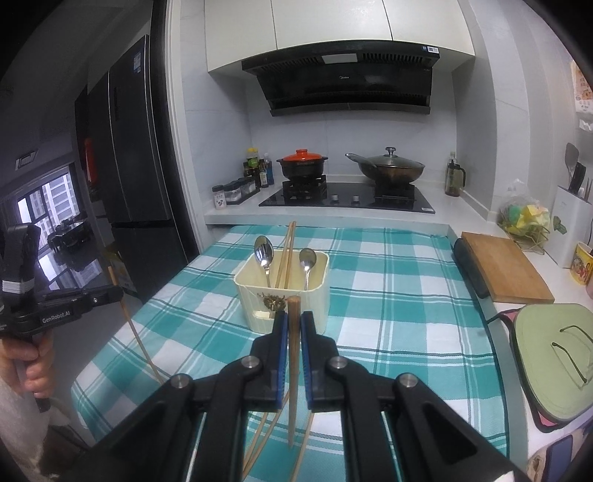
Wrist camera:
what depth is the spot at pixel (133, 114) at
1. 0.354 m
2. 0.162 m
3. 1.676 m
4. 0.770 m
4
How far does the camera sit from the spot at pixel (262, 370)?
1. 0.119 m
2. 0.072 m
2
which of the spot at pixel (298, 134) and the spot at pixel (394, 362) does the camera see from farther away
1. the spot at pixel (298, 134)
2. the spot at pixel (394, 362)
1
Distance from camera to the spot at pixel (433, 217): does it exceed 0.4 m?
1. No
2. Yes
2
